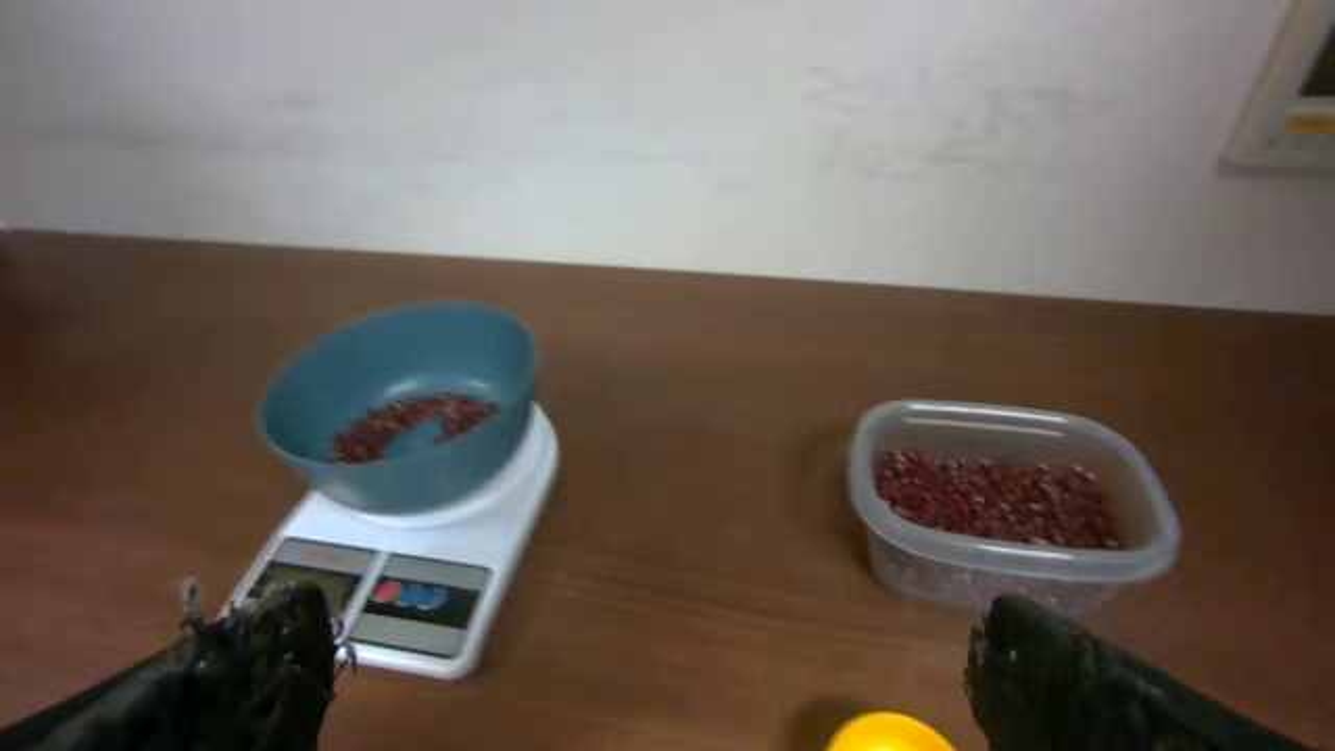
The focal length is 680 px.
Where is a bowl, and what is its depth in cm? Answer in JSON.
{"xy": [432, 347], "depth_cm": 49.3}
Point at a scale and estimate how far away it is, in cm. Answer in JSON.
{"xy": [409, 572], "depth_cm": 39.8}
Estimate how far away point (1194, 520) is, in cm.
43.6
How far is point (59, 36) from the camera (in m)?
0.72
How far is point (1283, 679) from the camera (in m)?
0.35
